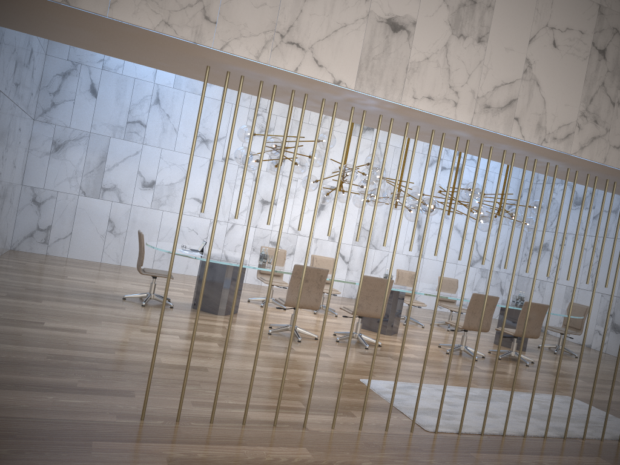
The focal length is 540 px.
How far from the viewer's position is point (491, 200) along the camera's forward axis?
1391 centimetres

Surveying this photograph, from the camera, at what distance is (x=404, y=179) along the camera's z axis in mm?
12979

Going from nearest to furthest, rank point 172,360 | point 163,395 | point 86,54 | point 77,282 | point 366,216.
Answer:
point 163,395, point 172,360, point 77,282, point 86,54, point 366,216

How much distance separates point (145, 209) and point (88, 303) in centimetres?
432

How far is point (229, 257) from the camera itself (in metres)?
7.96

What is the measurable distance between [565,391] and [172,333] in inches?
202

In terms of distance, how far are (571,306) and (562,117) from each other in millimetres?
1741

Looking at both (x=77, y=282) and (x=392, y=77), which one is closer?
(x=392, y=77)

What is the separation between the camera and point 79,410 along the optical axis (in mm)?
3622

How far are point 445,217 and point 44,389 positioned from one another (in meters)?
11.1

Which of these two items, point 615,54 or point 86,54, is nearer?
point 615,54

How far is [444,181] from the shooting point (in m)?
13.4

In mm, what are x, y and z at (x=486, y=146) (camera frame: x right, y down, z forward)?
(1568, -761, 4770)

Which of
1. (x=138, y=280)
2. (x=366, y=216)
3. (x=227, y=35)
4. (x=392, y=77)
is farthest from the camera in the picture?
(x=366, y=216)

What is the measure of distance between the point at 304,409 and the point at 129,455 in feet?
5.52

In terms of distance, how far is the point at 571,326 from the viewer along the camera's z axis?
10.6m

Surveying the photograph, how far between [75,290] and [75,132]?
13.7ft

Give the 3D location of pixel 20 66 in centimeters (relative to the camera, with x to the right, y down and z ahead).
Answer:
(-434, -249, 804)

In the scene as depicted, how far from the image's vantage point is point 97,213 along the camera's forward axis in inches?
420

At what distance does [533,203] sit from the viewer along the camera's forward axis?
959cm

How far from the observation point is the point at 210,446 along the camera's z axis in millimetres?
3459

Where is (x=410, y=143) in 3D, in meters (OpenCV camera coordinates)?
(2.42, -2.15, 12.95)

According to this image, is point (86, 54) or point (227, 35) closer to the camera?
point (227, 35)
